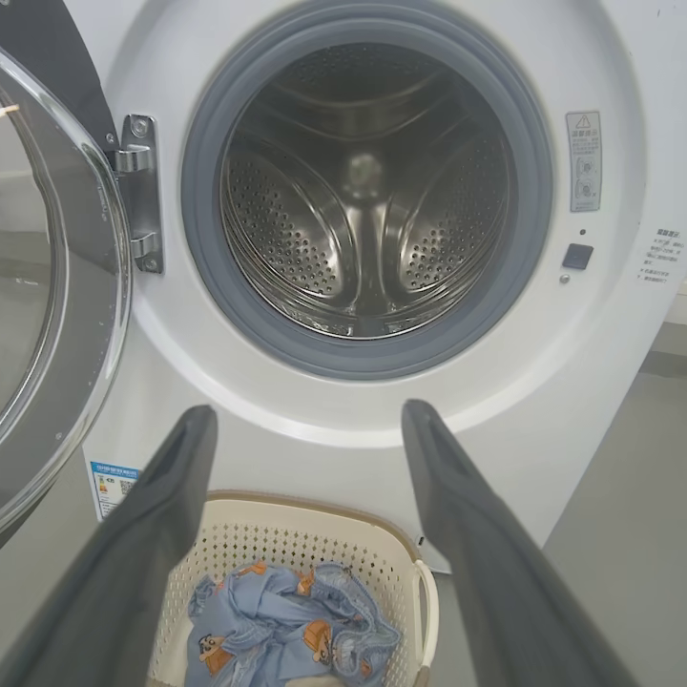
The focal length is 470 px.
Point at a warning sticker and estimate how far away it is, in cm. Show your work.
Pixel: (582, 120)
Edges: (582, 111), (588, 211)
Size in the image = √((588 − 582)² + (211 − 111)²) = 100 px
Physical size ≈ 8.0 cm
Distance = focal length × physical size ÷ size in the image = 470 × 8.0 ÷ 100 = 37.6 cm
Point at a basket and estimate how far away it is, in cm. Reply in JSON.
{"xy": [277, 530], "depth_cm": 55.4}
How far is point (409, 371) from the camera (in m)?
0.48
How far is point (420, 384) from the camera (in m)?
0.49
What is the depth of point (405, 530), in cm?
56.8
